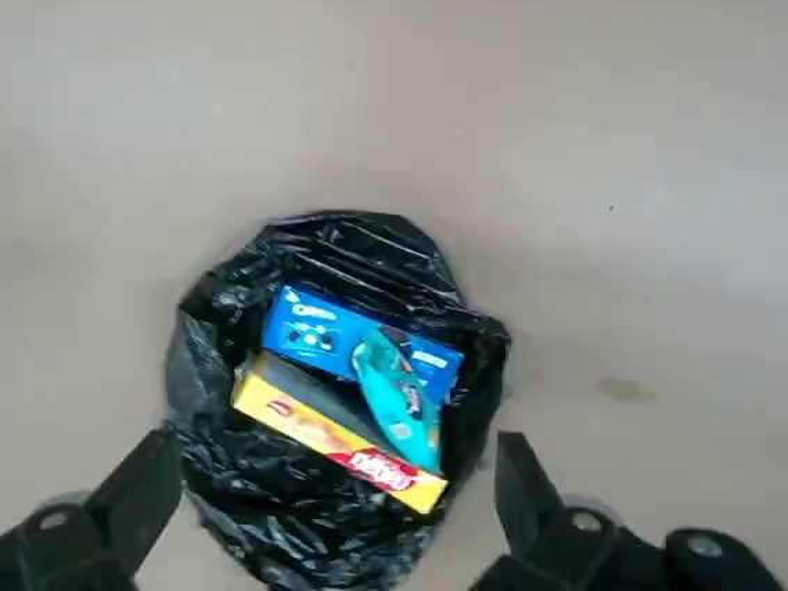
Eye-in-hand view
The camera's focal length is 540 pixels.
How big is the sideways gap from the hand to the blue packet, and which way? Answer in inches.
It's 1.7 inches to the left.
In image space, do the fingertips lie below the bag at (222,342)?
Yes.
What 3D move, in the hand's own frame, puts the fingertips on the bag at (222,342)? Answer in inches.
Shift 5.2 inches to the left, 2.4 inches down and 13.0 inches forward.
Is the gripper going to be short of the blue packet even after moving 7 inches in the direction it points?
Yes
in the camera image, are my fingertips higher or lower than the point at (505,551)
In the camera image, the fingertips appear higher than the point at (505,551).
